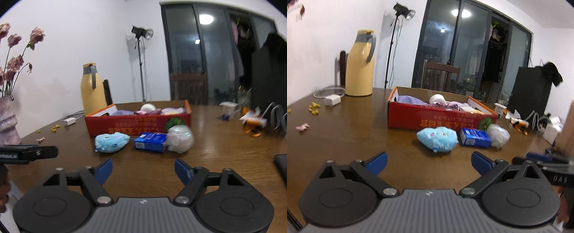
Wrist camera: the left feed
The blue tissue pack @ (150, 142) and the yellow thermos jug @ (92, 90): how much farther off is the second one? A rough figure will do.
37 centimeters

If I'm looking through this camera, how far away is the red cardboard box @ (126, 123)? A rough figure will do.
37 centimeters

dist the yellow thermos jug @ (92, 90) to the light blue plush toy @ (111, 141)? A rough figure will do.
49 centimeters

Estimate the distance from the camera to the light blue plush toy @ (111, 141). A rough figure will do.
30 centimeters

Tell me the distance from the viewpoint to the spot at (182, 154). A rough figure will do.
28 centimeters

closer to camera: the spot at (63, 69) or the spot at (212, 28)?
The spot at (63, 69)

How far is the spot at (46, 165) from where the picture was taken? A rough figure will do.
27 centimeters

